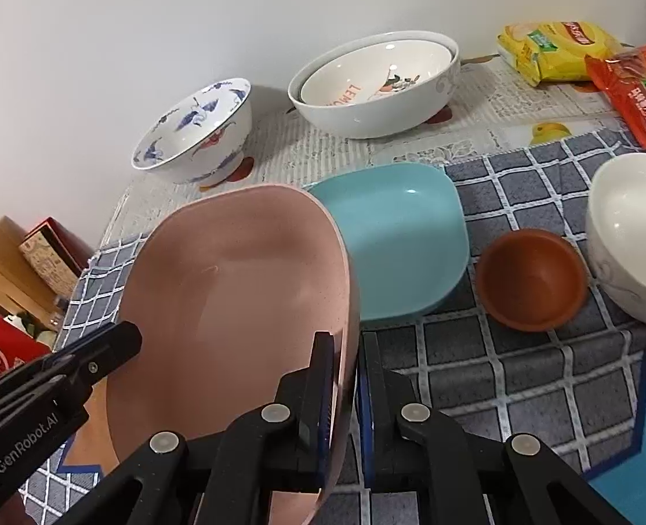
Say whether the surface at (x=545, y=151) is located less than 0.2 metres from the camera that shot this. nope
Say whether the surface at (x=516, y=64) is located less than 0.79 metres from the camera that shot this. yep
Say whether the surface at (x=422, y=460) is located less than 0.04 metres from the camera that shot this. nope
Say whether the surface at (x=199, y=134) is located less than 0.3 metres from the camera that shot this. nope
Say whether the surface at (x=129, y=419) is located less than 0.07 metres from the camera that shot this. nope
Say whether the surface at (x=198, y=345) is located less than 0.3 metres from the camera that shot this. yep
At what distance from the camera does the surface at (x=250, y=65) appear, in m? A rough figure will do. Around 0.44 metres.
